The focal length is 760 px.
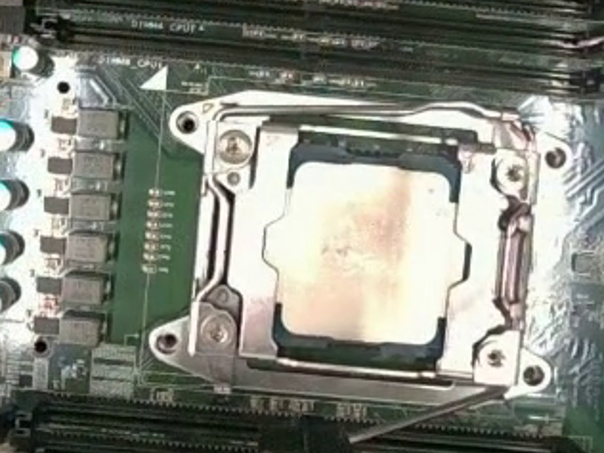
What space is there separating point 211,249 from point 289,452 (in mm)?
59

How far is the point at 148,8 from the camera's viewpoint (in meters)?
0.187

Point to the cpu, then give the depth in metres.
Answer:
(367, 257), 0.190 metres

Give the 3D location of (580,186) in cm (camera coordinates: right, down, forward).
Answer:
(7.2, -1.1, 20.1)

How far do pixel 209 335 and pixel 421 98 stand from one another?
0.081 meters

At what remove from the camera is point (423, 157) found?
0.192 metres

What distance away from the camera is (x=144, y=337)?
196 mm

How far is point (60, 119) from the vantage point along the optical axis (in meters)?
0.188

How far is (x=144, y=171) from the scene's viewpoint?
0.630 feet

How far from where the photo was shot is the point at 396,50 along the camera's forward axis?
192 mm

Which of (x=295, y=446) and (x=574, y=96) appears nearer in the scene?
(x=295, y=446)

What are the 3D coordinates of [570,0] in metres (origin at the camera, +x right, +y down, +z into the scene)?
(0.069, -0.058, 0.193)

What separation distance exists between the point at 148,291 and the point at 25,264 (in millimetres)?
32

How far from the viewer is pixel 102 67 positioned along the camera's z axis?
0.620ft

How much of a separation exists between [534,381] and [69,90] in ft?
0.468

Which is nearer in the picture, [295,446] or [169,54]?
[295,446]

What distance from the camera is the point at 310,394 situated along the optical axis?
199mm
